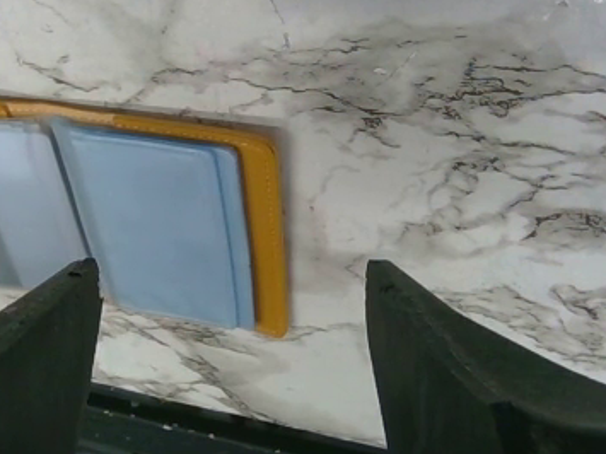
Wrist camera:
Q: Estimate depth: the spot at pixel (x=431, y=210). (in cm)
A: 22.7 centimetres
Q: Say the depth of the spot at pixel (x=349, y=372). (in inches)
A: 11.8 inches
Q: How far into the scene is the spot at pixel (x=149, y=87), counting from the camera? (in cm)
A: 21.7 centimetres
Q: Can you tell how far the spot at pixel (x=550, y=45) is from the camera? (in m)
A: 0.179 metres
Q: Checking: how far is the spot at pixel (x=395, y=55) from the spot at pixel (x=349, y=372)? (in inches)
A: 6.2 inches
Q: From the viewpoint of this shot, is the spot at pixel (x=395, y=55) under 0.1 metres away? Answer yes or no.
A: No
